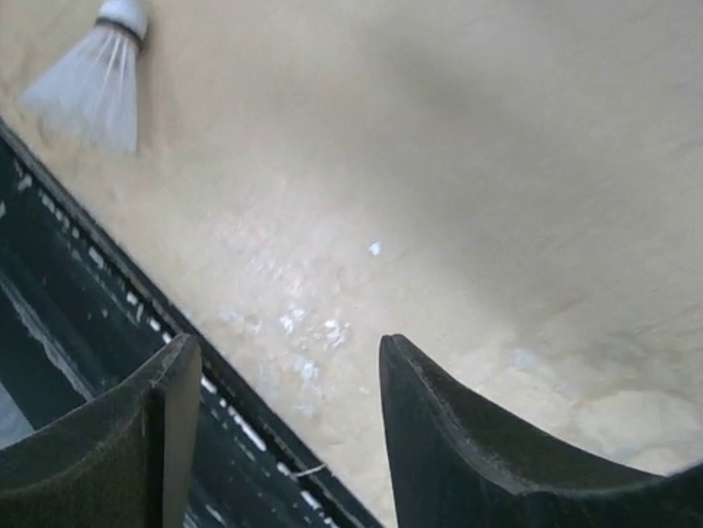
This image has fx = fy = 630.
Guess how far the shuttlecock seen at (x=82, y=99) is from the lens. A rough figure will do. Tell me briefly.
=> Estimated at 35 cm.
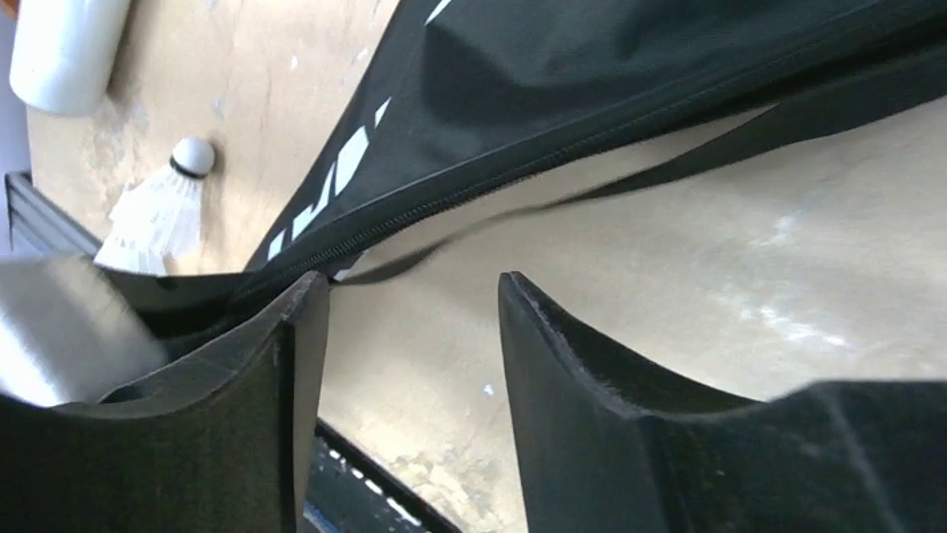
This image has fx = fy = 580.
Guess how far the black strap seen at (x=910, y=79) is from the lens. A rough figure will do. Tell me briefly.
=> Estimated at 17 cm.
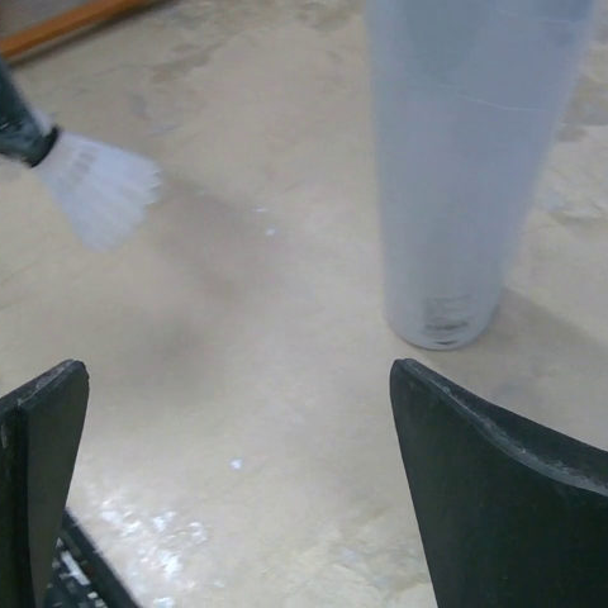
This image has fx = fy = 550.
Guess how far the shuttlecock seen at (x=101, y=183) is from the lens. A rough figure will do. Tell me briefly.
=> Estimated at 29 cm.
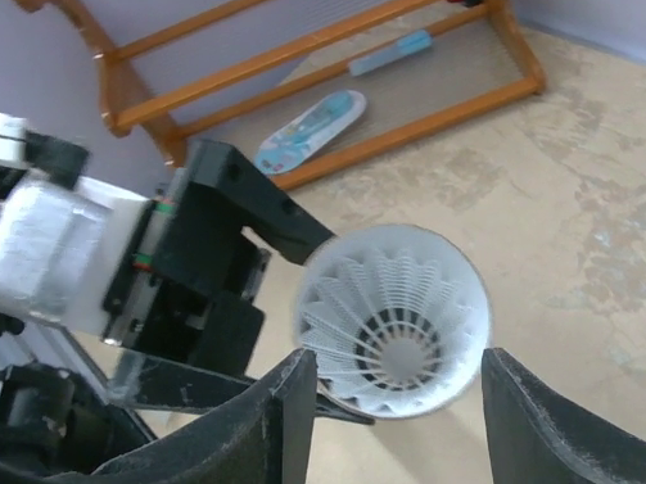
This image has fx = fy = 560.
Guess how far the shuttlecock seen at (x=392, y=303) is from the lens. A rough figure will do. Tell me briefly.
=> Estimated at 19 cm.
